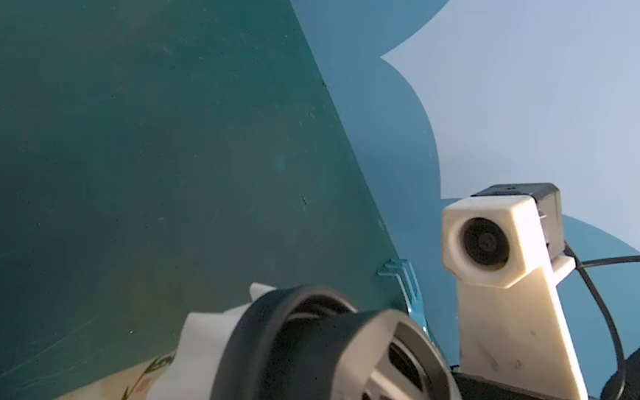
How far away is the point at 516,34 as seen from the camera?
0.59 metres

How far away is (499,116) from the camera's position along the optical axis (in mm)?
621

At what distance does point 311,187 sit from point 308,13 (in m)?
0.28

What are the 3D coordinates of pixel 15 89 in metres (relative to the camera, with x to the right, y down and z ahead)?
(-0.153, -0.051, 0.229)

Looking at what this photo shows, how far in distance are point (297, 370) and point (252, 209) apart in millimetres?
298

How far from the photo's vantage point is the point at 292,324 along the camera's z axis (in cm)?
10.0

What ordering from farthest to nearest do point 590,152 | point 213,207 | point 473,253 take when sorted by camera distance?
point 590,152, point 213,207, point 473,253

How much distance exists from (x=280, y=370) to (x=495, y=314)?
145 mm

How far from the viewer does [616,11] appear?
55.2cm

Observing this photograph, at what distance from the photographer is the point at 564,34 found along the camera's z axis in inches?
22.58

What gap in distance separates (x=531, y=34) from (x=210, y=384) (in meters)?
0.59

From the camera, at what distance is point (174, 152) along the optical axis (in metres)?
0.32

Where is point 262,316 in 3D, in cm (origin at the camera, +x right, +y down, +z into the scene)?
(-1.2, 2.1, 9.7)

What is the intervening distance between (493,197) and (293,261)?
230 millimetres

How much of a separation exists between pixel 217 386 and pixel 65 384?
0.562 ft

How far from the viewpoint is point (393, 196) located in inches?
27.23

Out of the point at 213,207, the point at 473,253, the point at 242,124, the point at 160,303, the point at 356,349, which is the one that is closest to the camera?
the point at 356,349

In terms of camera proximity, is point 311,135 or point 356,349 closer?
point 356,349

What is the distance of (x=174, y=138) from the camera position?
1.058ft

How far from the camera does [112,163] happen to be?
272 millimetres

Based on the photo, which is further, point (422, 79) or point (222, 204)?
point (422, 79)

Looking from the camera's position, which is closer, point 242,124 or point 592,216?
point 242,124

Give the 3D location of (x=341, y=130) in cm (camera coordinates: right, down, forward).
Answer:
(2.2, -7.7, 58.5)
